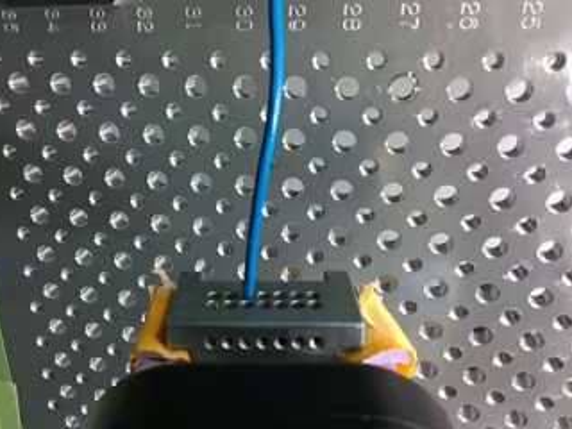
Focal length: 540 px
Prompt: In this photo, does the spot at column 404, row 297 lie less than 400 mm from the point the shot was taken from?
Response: yes

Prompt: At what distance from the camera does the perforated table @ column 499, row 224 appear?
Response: 215 mm

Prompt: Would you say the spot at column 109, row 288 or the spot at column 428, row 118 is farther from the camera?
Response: the spot at column 109, row 288

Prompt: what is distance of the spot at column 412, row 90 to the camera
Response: 204 mm

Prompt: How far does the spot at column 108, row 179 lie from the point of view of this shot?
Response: 236 mm

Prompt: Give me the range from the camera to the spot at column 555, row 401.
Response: 236 mm

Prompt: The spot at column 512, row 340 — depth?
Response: 230 mm

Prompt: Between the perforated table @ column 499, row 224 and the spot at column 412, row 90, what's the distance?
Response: 62 mm

